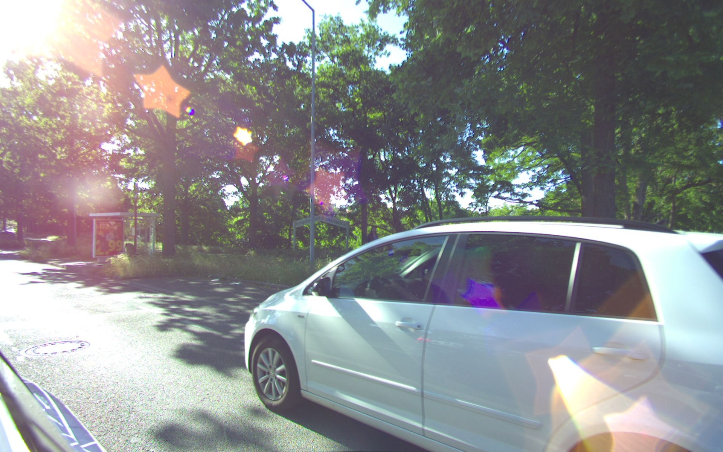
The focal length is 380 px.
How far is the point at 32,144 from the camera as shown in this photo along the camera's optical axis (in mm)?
22331

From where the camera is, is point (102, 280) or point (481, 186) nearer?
point (102, 280)

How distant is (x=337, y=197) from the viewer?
17.5 m

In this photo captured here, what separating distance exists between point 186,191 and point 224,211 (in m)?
5.69

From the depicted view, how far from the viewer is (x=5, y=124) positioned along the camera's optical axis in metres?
21.9

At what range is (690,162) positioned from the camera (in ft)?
78.8

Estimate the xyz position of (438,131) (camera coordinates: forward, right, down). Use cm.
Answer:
(543, 119, -131)

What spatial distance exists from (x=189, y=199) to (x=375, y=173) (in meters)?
22.5

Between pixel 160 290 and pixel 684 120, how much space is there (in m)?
12.3

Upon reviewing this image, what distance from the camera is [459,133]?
4688 mm

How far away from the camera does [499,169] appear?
2500 cm

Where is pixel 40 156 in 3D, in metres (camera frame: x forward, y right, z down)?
(21.34, -17.90, -3.75)

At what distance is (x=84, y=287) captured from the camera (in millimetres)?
10989

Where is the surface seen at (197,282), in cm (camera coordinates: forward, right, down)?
(1171, -495, 176)

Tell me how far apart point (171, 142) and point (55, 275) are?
658 cm

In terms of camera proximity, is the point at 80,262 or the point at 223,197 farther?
the point at 223,197

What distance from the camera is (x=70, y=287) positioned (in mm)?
10775

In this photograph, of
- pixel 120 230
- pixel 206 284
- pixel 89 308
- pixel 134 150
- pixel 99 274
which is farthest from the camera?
pixel 134 150

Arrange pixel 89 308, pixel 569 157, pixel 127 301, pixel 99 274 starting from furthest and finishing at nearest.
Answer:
pixel 569 157 > pixel 99 274 > pixel 127 301 > pixel 89 308

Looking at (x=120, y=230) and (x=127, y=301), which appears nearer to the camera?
(x=127, y=301)

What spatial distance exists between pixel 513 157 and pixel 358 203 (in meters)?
12.4

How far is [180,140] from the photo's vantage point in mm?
17587

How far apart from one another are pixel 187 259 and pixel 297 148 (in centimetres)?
1099
